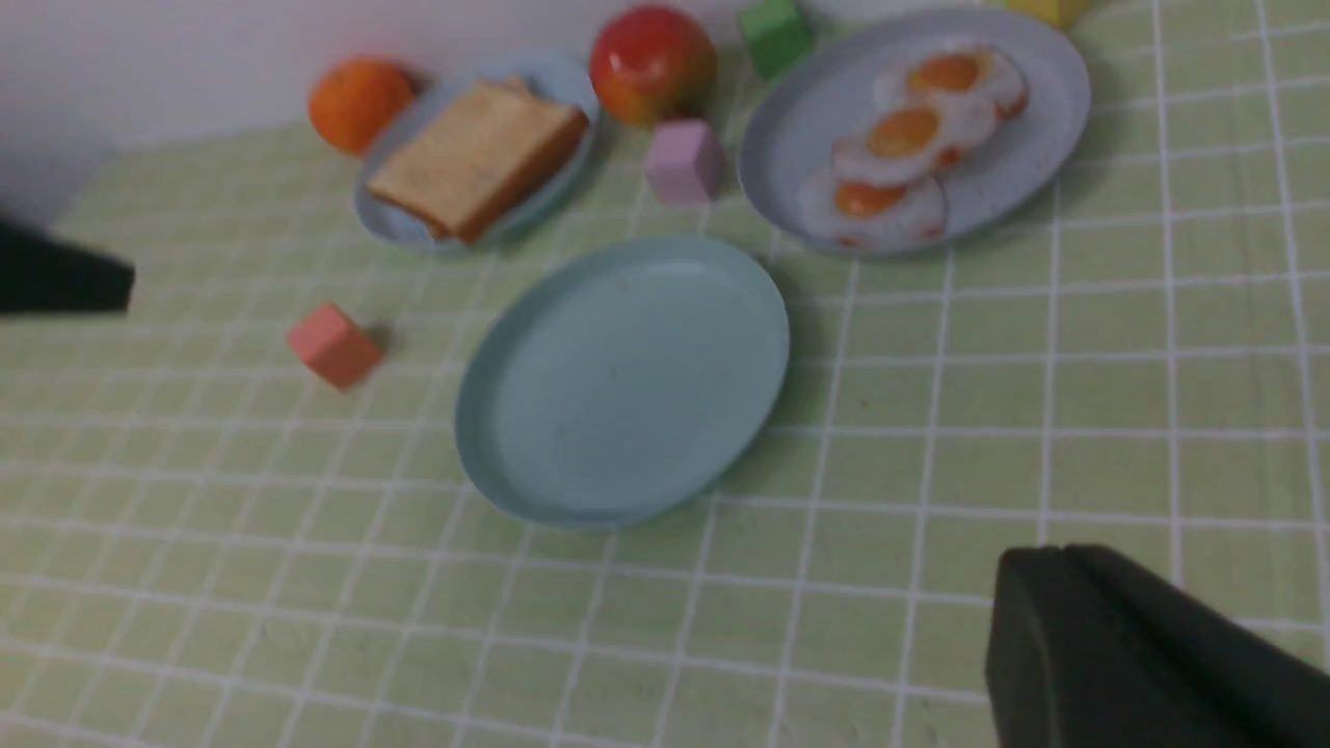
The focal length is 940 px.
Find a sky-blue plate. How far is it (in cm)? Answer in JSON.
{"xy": [626, 375], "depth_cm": 50.2}
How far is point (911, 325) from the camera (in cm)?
45.6
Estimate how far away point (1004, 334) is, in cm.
43.6
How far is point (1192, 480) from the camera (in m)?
0.371
